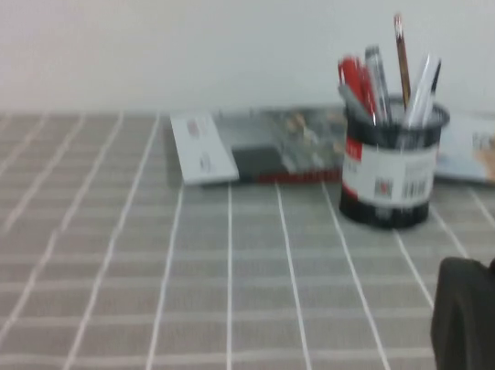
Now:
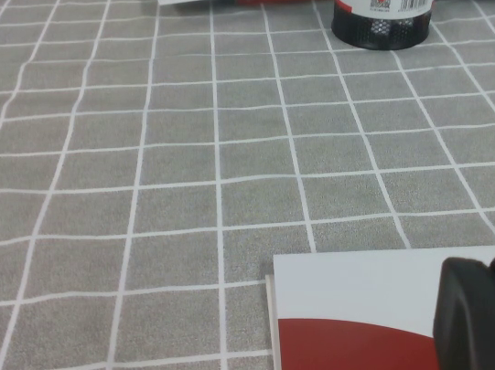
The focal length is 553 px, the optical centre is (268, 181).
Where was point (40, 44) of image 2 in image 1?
[72, 213]
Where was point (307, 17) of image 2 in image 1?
[317, 197]
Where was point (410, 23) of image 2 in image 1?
[410, 210]
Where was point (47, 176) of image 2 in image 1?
[67, 343]
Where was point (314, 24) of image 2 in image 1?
[323, 203]
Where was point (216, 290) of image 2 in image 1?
out of view
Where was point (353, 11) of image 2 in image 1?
[359, 196]
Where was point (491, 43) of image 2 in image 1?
[487, 229]
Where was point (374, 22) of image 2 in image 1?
[378, 207]
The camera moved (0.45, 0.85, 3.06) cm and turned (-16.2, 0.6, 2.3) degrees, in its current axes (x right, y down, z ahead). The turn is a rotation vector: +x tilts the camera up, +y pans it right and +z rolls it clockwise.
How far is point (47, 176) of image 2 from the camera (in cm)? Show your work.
Same point in image 1: (67, 343)
Lens distortion: small
Corrected for the turn = (67, 343) rotated by (16.2, -0.6, -2.3) degrees = (72, 190)
Shift in x = 72 - 47 = 25 px
Pixels from centre = 72 - 268 = -196 px
Depth = (focal length · move right - pixels from centre · move ahead) / shift = (553 · 0.45 - (-196) · 3.06) / 25 = (248.85 - (-599.76)) / 25 = 848.61 / 25 = 33.9 cm
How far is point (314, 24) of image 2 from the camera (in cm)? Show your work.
Same point in image 1: (323, 203)
Lens distortion: small
Corrected for the turn = (323, 203) rotated by (16.2, -0.6, -2.3) degrees = (316, 42)
Shift in y = 42 - 24 = 18 px
Pixels from centre = 42 - 181 = -139 px
Depth = (focal length · move down - pixels from centre · move ahead) / shift = (553 · 0.85 - (-139) · 3.06) / 18 = (470.05 - (-425.34)) / 18 = 895.39 / 18 = 49.7 cm
